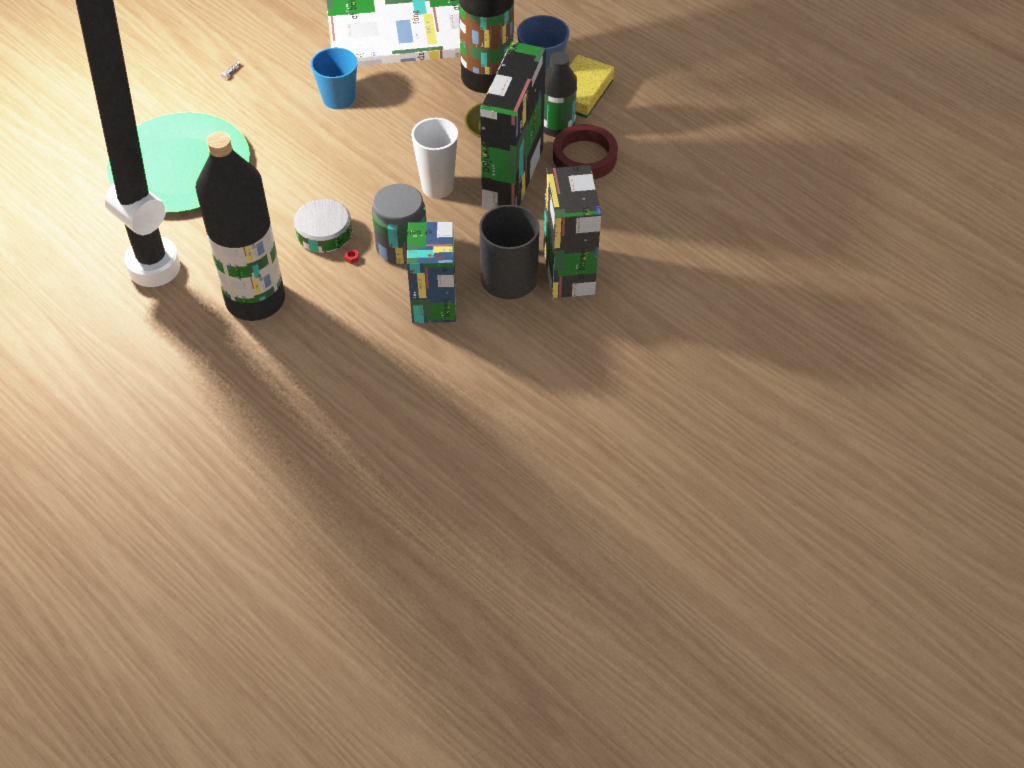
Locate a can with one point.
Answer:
(323, 225)

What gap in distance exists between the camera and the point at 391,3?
7.697 ft

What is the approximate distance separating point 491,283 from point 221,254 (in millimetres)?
386

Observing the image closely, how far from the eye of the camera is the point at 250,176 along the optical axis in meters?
1.763

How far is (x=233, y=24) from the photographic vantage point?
7.672 feet

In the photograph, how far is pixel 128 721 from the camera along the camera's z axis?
1581mm

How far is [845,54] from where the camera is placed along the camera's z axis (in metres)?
2.297

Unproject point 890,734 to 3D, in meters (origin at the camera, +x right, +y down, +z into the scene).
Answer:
(0.442, 0.410, 1.575)

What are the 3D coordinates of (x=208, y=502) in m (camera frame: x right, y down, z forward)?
(-0.397, 0.155, 1.760)

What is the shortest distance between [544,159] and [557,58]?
160 millimetres

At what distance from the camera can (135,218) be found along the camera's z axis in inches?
73.29

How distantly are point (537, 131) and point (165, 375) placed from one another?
2.213 feet

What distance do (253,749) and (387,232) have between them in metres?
0.762

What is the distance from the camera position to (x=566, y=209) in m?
1.843

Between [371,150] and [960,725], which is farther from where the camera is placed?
[371,150]

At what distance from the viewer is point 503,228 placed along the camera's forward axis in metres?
1.966

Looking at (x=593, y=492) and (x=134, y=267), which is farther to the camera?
(x=134, y=267)

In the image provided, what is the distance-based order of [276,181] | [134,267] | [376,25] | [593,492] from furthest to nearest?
[376,25] > [276,181] > [134,267] > [593,492]
